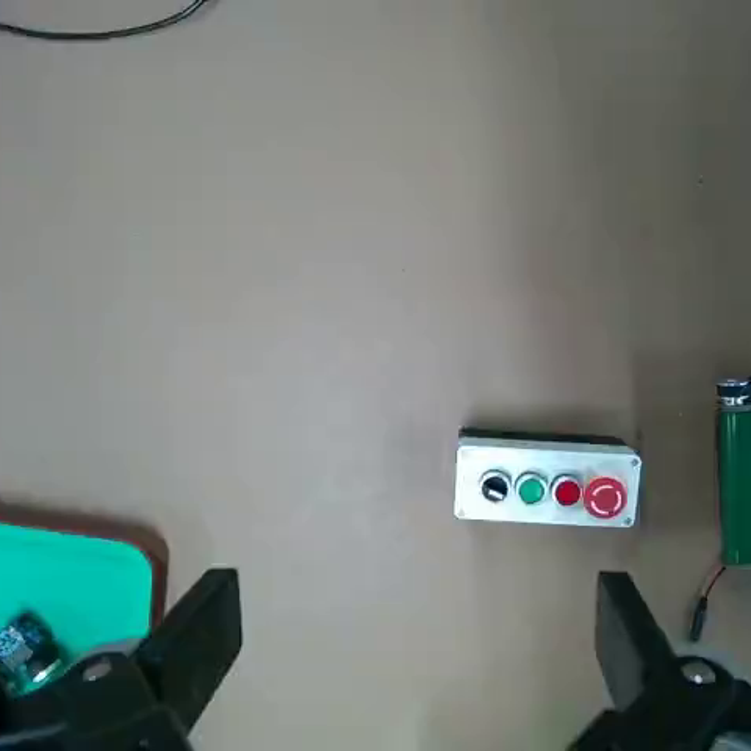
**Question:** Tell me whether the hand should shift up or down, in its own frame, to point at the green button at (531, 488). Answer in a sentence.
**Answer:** For pointing at the green button at (531, 488), the required vertical shift in the gripper's frame is down.

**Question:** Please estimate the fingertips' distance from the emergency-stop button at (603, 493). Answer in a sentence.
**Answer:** The distance separating the emergency-stop button at (603, 493) from the fingertips is 41.8 cm.

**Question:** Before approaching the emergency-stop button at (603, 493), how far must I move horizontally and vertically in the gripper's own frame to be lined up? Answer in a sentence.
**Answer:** The in-plane displacement from the gripper axis to the emergency-stop button at (603, 493) amounts to 13.5 cm to the right and 9.7 cm down.

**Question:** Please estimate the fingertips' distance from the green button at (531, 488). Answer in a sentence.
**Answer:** The distance separating the green button at (531, 488) from the fingertips is 40.9 cm.

